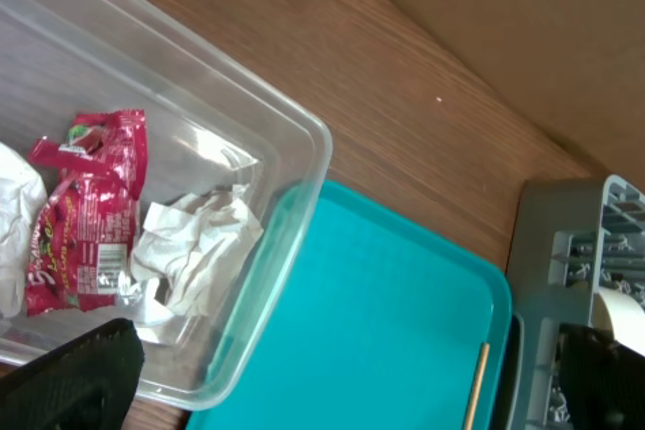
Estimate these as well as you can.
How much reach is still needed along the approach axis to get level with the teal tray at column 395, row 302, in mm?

About 266 millimeters.

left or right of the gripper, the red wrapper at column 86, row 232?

Left.

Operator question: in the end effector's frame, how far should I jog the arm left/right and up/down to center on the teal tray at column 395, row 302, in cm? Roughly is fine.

Right by 4 centimeters and down by 22 centimeters.

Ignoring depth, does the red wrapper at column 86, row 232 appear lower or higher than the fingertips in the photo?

Higher.

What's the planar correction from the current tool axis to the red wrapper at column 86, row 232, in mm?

Left by 173 millimeters and down by 80 millimeters.

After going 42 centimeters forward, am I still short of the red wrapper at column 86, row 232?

No.

